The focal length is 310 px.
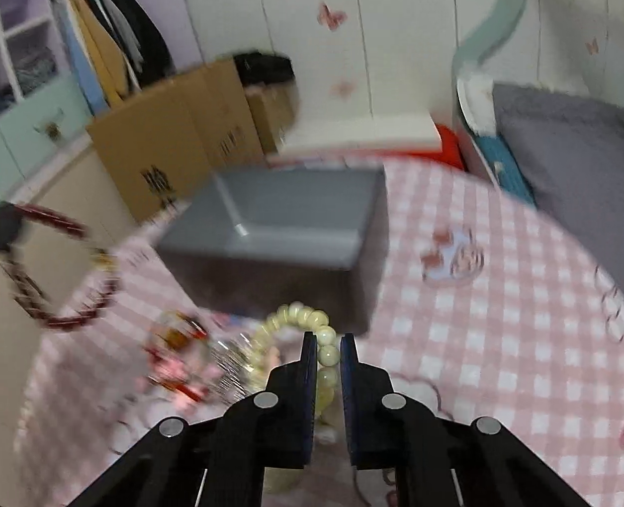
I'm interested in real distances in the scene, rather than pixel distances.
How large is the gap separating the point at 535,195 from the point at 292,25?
1127 mm

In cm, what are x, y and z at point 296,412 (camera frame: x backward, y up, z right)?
(-7.6, -4.3, -0.5)

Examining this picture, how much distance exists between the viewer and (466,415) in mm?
133

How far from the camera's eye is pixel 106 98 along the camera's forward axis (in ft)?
2.73

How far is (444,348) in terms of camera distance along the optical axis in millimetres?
165

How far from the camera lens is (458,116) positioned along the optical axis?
1.10 meters

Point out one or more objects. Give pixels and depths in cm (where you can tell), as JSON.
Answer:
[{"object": "pale yellow bead bracelet", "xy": [295, 315]}, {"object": "pink checked tablecloth", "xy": [500, 339], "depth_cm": 15.8}, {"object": "grey box", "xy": [288, 225], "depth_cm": 26.6}]

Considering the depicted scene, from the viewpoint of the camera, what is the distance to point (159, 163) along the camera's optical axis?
0.81 metres

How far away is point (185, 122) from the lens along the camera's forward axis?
2.285 feet

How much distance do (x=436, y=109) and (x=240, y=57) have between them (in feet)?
2.81

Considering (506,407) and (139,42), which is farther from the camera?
(139,42)

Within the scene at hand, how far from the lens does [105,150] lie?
0.79 metres

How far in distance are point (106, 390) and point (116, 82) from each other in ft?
3.76

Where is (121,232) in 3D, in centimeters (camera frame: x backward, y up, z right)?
(-96.4, 8.3, -69.3)

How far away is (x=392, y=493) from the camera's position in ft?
0.37

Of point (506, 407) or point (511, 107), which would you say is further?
point (511, 107)

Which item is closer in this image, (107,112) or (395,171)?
(395,171)

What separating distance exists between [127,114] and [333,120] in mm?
908
